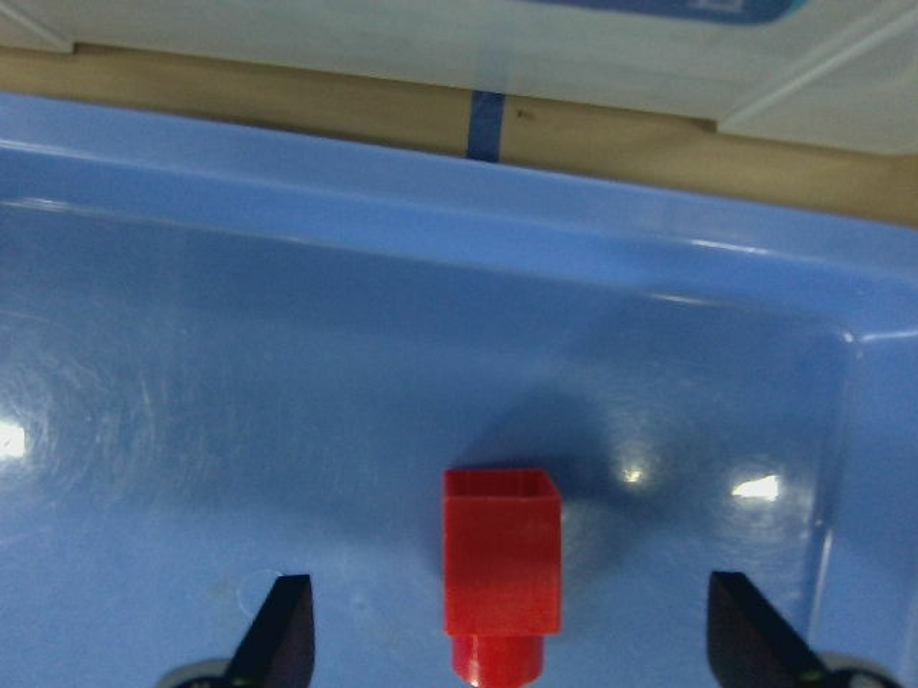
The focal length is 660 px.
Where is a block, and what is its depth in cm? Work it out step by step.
Location: (498, 566)
Endpoints: (443, 578), (562, 578)
Size in pixels = 562 - 443 = 119 px
Actual size: about 3.1 cm
Depth = focal length * actual size / size in pixels = 660 * 3.1 / 119 = 17.2 cm
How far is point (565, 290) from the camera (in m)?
0.204
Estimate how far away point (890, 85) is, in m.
0.151
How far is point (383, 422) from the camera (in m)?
0.204
